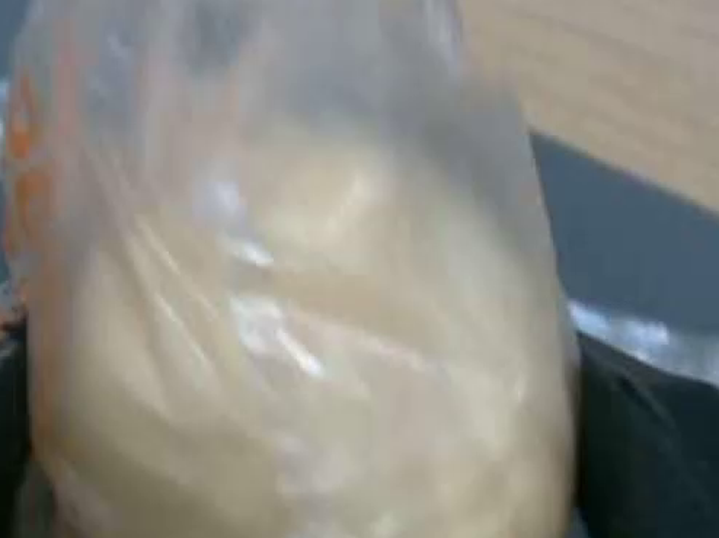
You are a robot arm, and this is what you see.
<question>So is pixel (594,102) further from the camera than 500 millimetres, would you say? Answer yes or no.</question>
<answer>No.</answer>
<question>So how far is pixel (603,285) from pixel (594,102)? Use mm. A rough figure will do.</question>
<answer>65 millimetres.</answer>
<question>If you stretched a string from pixel (230,301) straight to pixel (198,396), how long would it be? Use mm. A rough figure will do.</question>
<answer>10 millimetres.</answer>
<question>Depth of pixel (127,320) from the viewer? Use mm. A rough figure will do.</question>
<answer>95 millimetres.</answer>
<question>Not the pixel distance, the real one: how far is pixel (127,320) from pixel (99,415)? Use mm. A rough figure will do.</question>
<answer>11 millimetres.</answer>
